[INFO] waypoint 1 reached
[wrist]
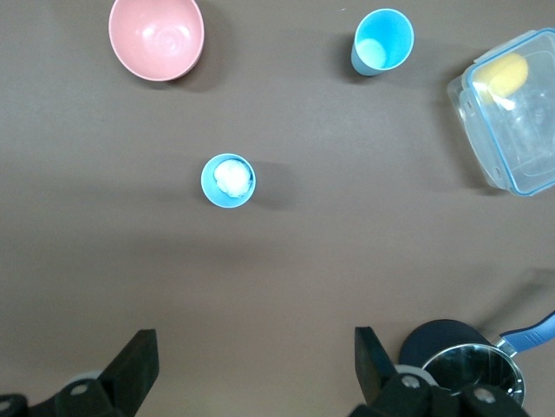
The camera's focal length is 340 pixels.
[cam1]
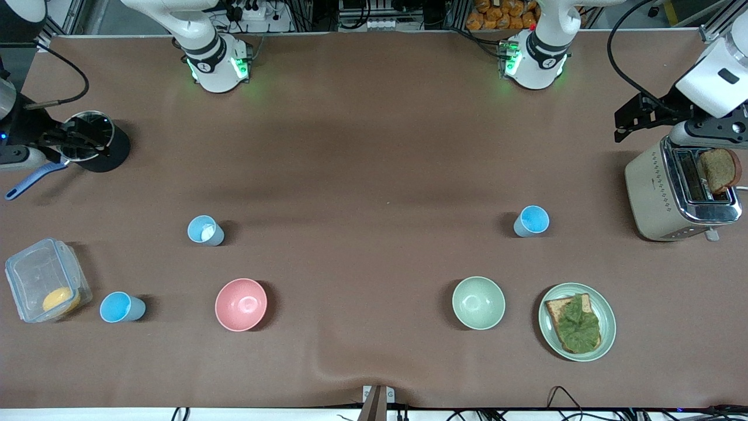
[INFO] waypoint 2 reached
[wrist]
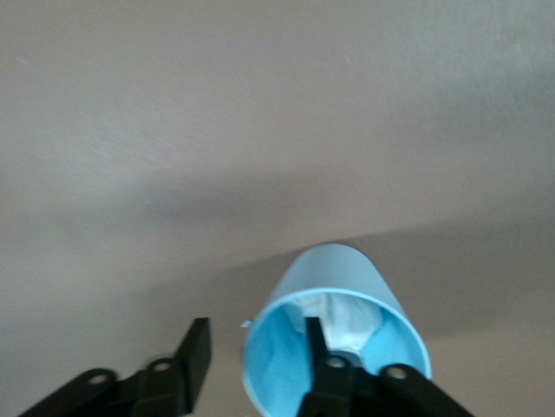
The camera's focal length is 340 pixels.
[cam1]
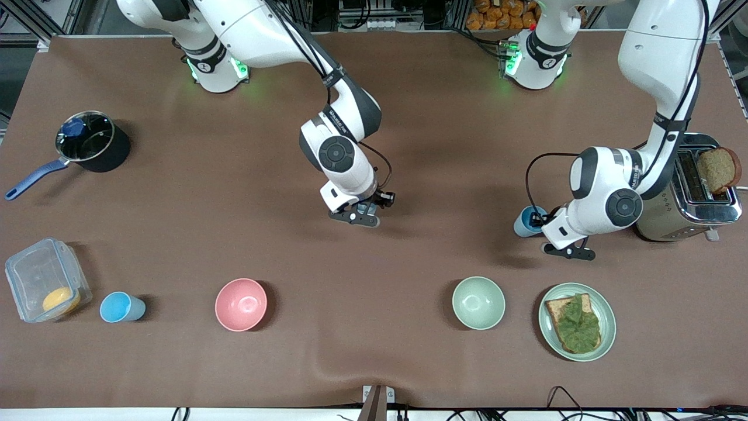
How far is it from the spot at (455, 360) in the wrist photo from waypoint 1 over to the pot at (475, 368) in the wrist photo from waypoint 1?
3.7 cm

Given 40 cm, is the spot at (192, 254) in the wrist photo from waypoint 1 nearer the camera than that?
no

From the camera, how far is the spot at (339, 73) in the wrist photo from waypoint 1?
52.7 cm

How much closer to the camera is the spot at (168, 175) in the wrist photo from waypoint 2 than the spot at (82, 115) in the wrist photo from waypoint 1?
32.3 cm

